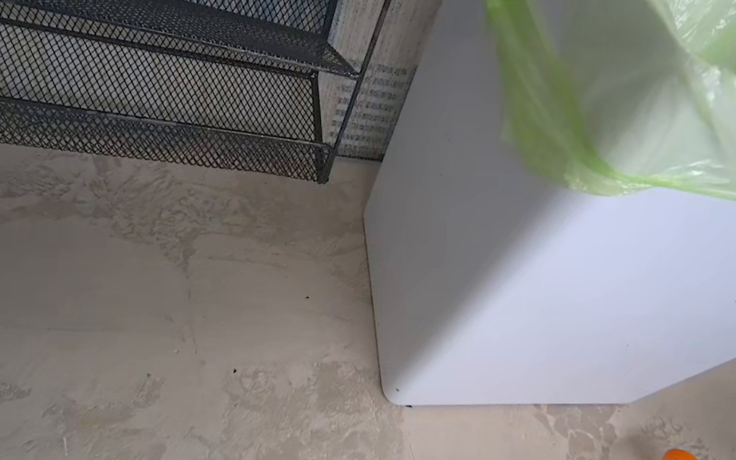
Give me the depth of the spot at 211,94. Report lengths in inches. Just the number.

18.2

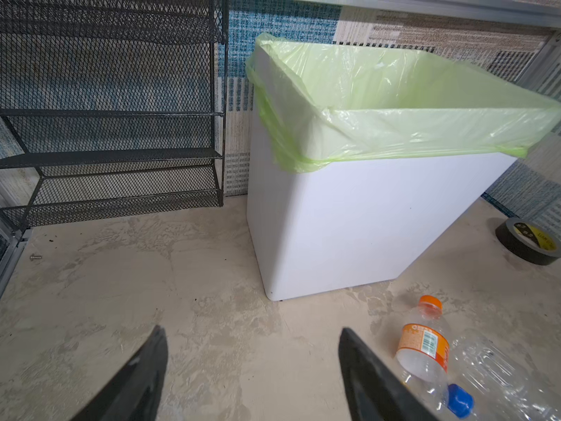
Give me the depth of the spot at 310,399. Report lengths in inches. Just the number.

12.9

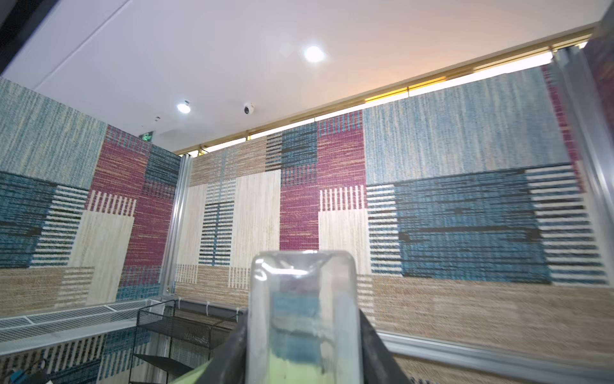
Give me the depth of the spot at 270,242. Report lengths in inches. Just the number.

26.7

